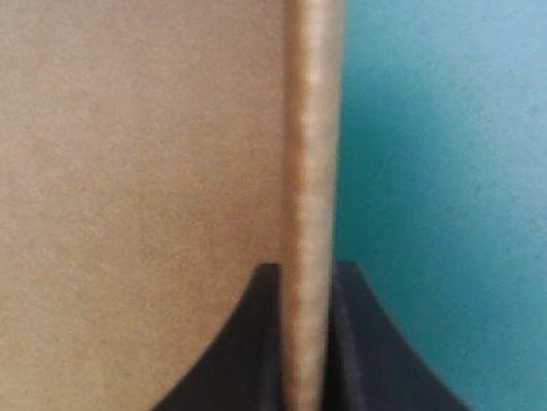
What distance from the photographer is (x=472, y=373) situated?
274 mm

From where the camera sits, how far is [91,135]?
6.89 inches

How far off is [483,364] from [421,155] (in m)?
0.083

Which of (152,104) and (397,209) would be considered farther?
(397,209)

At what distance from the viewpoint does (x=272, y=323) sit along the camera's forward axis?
3.89 inches

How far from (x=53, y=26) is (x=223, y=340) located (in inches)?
4.22

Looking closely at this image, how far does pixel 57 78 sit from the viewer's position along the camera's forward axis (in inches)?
6.79

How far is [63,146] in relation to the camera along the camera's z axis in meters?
0.177

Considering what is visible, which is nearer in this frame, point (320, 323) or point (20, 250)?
point (320, 323)

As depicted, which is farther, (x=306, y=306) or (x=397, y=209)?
(x=397, y=209)

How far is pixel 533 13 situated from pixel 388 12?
58mm

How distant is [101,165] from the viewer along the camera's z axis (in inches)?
6.96

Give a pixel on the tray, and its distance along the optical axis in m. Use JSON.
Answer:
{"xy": [75, 163], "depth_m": 0.178}

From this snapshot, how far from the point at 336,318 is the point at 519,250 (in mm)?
190

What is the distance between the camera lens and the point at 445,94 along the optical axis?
281 millimetres

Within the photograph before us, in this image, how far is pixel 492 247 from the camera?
27.3cm

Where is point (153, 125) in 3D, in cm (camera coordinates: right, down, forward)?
(-2.9, -2.0, 17.2)

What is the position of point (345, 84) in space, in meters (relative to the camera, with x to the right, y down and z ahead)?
(0.030, -0.051, 0.292)
